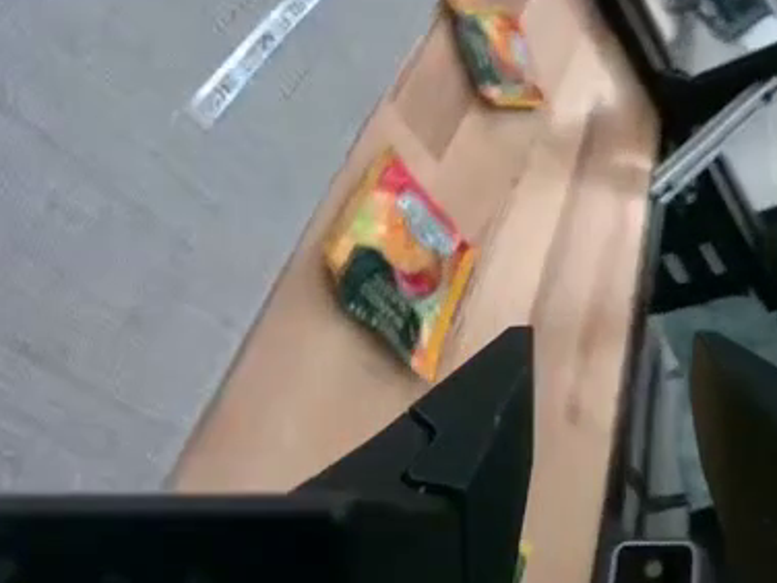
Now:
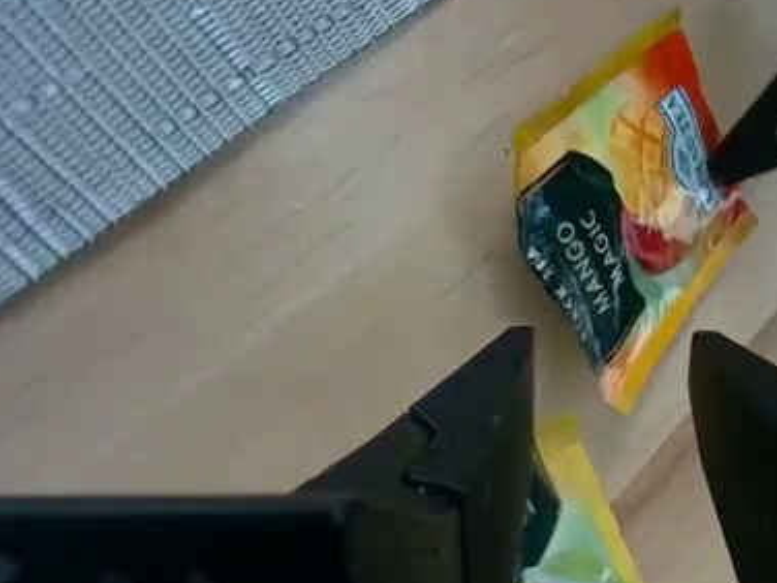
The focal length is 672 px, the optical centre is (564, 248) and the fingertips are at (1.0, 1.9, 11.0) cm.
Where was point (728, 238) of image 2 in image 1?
[463, 267]
